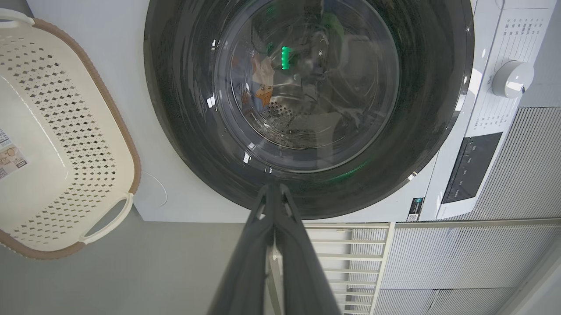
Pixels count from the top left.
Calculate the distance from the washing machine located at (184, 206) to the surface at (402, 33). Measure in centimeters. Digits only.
52.0
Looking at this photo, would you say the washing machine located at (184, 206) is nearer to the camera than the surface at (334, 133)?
No.
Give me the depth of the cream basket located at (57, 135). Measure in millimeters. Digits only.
366
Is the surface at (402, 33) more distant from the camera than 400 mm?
No.
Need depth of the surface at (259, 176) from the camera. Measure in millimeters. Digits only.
395
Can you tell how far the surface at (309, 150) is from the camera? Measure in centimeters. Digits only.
41.1
